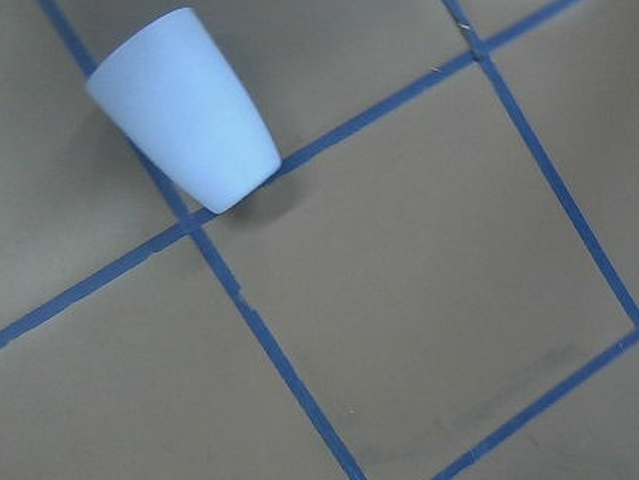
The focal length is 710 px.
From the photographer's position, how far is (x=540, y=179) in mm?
519

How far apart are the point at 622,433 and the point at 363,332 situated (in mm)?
214

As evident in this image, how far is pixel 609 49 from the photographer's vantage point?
537 millimetres

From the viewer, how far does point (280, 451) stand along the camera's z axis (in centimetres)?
47.2

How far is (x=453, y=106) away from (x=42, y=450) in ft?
1.178

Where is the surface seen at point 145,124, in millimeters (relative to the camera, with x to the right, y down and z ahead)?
(-99, -66, 413)

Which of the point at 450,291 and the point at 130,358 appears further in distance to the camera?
the point at 450,291

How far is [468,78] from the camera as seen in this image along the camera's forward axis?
1.686 feet

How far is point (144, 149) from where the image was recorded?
0.430 metres

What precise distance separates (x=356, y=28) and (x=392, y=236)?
5.78 inches

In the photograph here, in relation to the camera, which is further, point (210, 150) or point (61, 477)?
point (61, 477)

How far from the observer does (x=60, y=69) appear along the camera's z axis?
18.23 inches

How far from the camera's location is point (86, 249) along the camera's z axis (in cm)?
45.8

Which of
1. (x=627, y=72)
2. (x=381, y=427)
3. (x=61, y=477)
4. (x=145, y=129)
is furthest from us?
(x=627, y=72)

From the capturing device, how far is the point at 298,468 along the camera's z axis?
473 mm

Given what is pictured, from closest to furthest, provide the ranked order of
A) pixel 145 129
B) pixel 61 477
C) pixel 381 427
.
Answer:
pixel 145 129 → pixel 61 477 → pixel 381 427

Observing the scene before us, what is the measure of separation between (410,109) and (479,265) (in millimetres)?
121

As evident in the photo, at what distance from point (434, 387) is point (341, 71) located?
230mm

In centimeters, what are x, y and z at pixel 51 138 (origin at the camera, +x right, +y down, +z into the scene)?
(-17.1, -6.4, 45.9)

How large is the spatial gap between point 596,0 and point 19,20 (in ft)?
1.340

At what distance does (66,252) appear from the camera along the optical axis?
0.456 meters

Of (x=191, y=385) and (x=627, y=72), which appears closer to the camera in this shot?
(x=191, y=385)

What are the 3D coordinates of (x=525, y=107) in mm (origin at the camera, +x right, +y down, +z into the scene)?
(150, -97, 521)
